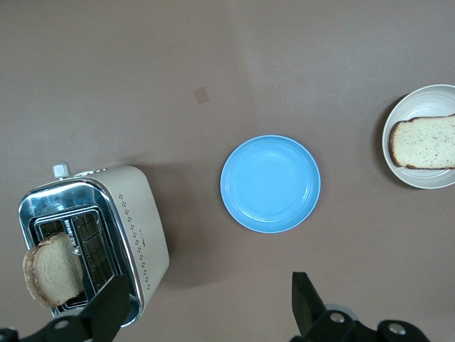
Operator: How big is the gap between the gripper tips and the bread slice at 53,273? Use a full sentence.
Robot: The gap between the jaw tips and the bread slice at 53,273 is about 34.6 centimetres.
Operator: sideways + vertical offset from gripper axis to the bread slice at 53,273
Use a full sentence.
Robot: It's 24.5 centimetres left and 10.2 centimetres down in the gripper's frame.
